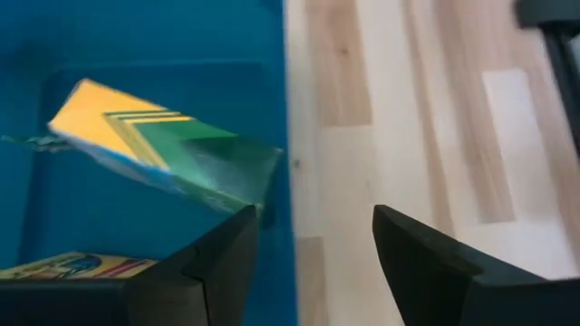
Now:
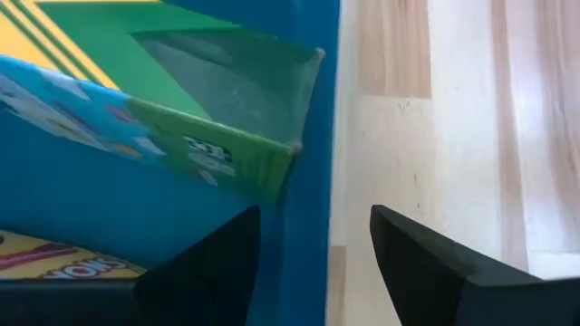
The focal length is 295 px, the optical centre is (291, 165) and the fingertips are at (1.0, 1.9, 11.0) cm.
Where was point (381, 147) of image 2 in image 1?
[340, 163]
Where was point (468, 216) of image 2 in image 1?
[409, 206]
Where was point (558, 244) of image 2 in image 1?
[475, 218]
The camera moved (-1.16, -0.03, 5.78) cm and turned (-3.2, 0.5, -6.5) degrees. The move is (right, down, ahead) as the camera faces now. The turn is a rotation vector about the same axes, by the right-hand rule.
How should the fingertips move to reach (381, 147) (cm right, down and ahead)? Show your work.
Same point in image 1: (340, 163)
Lens distortion: small
With the camera's turn undone = (340, 163) rotated by (3.2, -0.5, 6.5) degrees = (338, 152)
Parallax in x = 338 - 381 = -43 px
Pixels from centre = 338 - 291 = 47 px
Depth = (focal length * move right - pixels from centre * move ahead) / parallax = (295 * (-1.16) - 47 * 5.78) / (-43) = (-342.2 - 271.66) / (-43) = -613.86 / (-43) = 14.3 cm
Right of the camera = (x - centre x) * depth / focal length = (381 - 291) * 14.3 / 295 = 4.4 cm
Down from the camera = (y - centre y) * depth / focal length = (147 - 165) * 14.3 / 295 = -0.9 cm
From the fingertips = (right, down, depth) - fingertips = (4.4, -0.9, 14.3) - (1.0, 1.9, 11.0) = (3.4, -2.8, 3.3) cm
Between the fingers? no
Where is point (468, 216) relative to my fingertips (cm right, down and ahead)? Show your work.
Same point in image 1: (409, 206)
Lens distortion: small
With the camera's turn undone = (409, 206) rotated by (3.2, -0.5, 6.5) degrees = (401, 202)
Parallax in x = 401 - 468 = -67 px
Pixels from centre = 401 - 291 = 110 px
Depth = (focal length * move right - pixels from centre * move ahead) / parallax = (295 * (-1.16) - 110 * 5.78) / (-67) = (-342.2 - 635.8) / (-67) = -978 / (-67) = 14.6 cm
Right of the camera ≈ 8.9 cm
Down from the camera ≈ 2.6 cm
From the fingertips = (right, down, depth) - fingertips = (8.9, 2.6, 14.6) - (1.0, 1.9, 11.0) = (7.9, 0.7, 3.6) cm
Between the fingers? no
